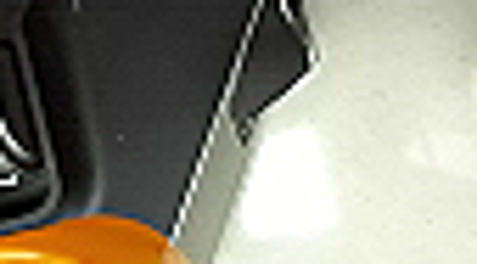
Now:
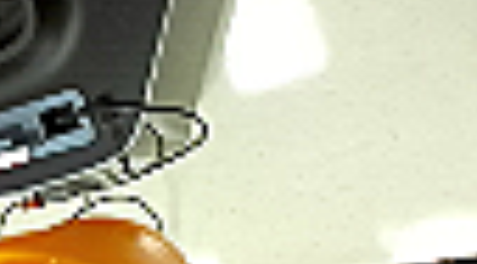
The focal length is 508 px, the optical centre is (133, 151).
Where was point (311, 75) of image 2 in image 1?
[322, 259]
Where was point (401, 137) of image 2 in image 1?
out of view
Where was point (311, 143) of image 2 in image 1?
out of view
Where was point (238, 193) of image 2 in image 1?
out of view
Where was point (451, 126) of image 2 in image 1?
out of view
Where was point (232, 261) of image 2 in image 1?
out of view
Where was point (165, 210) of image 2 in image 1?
out of view
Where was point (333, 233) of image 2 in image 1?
out of view
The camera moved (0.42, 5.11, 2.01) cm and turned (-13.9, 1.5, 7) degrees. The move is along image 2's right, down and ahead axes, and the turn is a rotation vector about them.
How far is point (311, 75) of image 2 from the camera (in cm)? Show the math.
Match in image 1: (322, 259)
Lens distortion: small
Without the rotation = (322, 259) rotated by (13.9, -1.5, -7) degrees = (308, 112)
Disparity in y = 112 - 75 = 37 px
Pixels from centre = 112 - 151 = -39 px
Depth = (focal length * move down - pixels from centre * move ahead) / disparity = (508 * 5.11 - (-39) * 2.01) / 37 = (2595.88 - (-78.39)) / 37 = 2674.27 / 37 = 72.3 cm
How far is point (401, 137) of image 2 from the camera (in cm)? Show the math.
Match in image 1: out of view, so can't triangulate
Estimated depth: about 73.0 cm
